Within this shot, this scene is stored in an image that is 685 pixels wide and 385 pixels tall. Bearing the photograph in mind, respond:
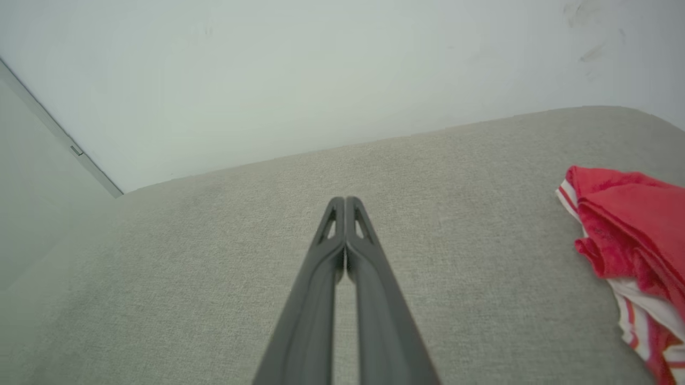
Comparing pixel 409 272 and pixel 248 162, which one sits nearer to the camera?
pixel 409 272

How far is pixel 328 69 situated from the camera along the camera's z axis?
0.59 metres

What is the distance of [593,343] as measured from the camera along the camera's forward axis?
0.16 m

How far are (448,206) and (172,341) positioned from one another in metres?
0.31

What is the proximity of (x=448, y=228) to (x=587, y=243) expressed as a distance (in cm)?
10.7

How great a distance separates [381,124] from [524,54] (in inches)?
12.61

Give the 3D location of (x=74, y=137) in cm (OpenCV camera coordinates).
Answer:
(-89.8, -17.2, 84.1)

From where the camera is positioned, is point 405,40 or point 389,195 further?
point 405,40

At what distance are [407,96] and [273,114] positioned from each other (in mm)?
337

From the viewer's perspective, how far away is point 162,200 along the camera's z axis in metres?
0.52

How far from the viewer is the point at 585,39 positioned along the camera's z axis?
479mm

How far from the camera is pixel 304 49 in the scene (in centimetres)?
57.3

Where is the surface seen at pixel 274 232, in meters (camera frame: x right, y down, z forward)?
(-0.083, 0.054, 0.325)

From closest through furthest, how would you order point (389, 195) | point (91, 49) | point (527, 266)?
1. point (527, 266)
2. point (389, 195)
3. point (91, 49)

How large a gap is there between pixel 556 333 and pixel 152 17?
86.1cm

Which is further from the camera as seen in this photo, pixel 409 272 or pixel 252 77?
pixel 252 77

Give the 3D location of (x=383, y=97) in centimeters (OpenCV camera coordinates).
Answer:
(9.6, -21.3, 60.8)

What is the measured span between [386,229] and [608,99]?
2.049 feet

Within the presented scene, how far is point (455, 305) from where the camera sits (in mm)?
204

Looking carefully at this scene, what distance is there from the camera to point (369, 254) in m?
0.07

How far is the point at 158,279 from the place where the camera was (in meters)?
0.32

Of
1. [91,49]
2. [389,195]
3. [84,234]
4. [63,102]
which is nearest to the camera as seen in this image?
[389,195]

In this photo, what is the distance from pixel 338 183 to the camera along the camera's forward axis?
37.8cm
